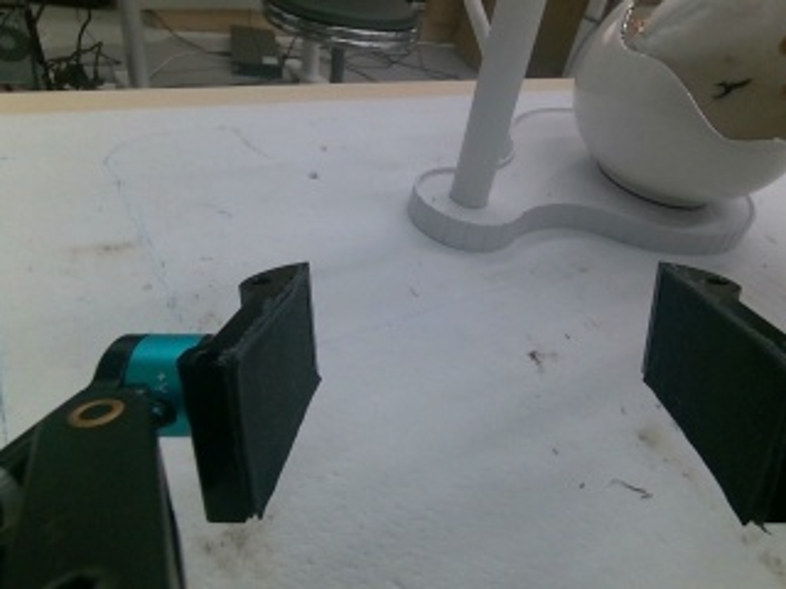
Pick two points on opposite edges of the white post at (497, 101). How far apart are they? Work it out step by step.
Physical span ≈ 1.9 cm
Opposite edges: (474, 95), (514, 106)
Apparent span = √((514 - 474)² + (106 - 95)²) = 41 px
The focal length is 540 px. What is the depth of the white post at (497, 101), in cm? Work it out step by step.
Distance = focal length · physical span / apparent span = 540 · 1.9 / 41 = 25.0 cm
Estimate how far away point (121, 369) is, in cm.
7.8
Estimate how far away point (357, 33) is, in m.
0.989
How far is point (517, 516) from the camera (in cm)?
16.3
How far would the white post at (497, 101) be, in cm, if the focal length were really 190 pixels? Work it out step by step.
Distance = focal length · physical span / apparent span = 190 · 1.9 / 41 = 8.8 cm
